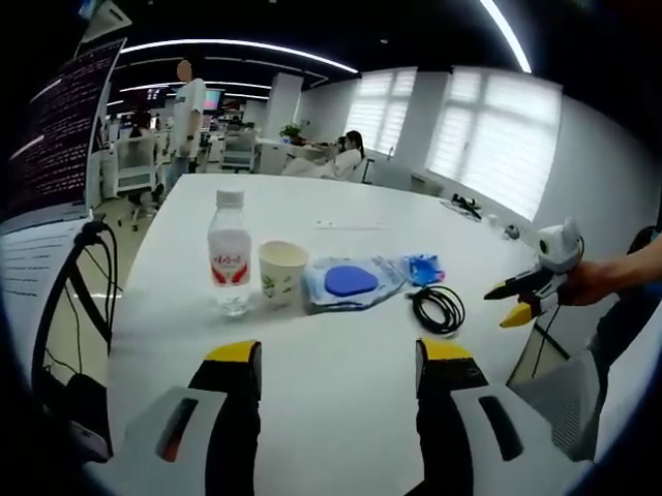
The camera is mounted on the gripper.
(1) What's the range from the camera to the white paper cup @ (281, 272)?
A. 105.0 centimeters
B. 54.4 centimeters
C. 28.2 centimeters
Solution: C. 28.2 centimeters
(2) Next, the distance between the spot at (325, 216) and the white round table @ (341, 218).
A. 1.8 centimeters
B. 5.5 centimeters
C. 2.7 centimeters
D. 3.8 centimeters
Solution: B. 5.5 centimeters
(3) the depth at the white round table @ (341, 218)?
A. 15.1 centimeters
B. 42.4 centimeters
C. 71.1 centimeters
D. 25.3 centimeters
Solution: C. 71.1 centimeters
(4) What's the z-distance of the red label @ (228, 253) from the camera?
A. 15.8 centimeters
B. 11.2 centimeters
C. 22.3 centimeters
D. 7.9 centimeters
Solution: C. 22.3 centimeters
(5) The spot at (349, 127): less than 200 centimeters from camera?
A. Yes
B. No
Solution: B. No
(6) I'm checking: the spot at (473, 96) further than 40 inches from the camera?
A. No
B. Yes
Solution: B. Yes
